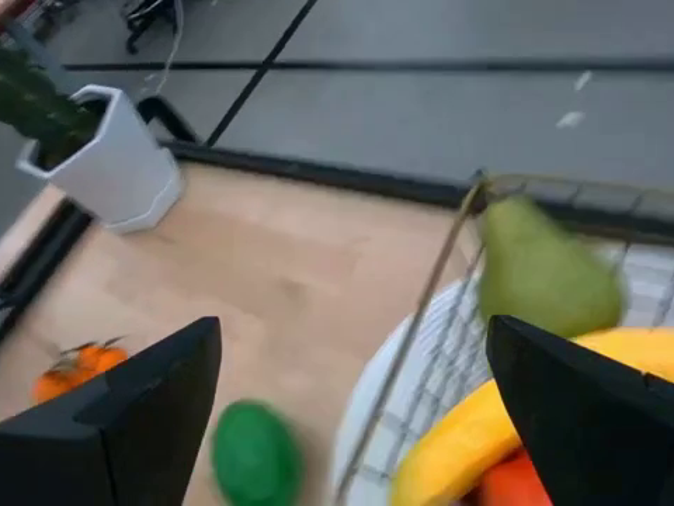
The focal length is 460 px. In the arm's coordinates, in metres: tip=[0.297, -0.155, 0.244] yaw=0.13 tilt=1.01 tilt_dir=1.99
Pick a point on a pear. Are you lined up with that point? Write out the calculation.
Pear: pixel (549, 283)
Going straight down, the gripper lands at: (459, 448)
Offset right in the picture ≈ 0.061 m
Offset up in the picture ≈ 0.073 m
Picture right, in the arm's axes = (cos(yaw), sin(yaw)) = (cos(0.13), sin(0.13)) = (0.992, 0.130)
Picture up, in the arm's axes = (-sin(yaw), cos(yaw)) = (-0.130, 0.992)
Move = offset right × picture right + offset up × picture up = 0.061 × (0.992, 0.130) + 0.073 × (-0.130, 0.992) = (0.051, 0.080) m
Goal = tip + move = (0.297, -0.155) + (0.051, 0.080) = (0.348, -0.075) m
Distance to move = √(0.051² + 0.080²) = 0.095 m
Lined up (within 0.02 m)? 0.095 ≥ 0.02, so no
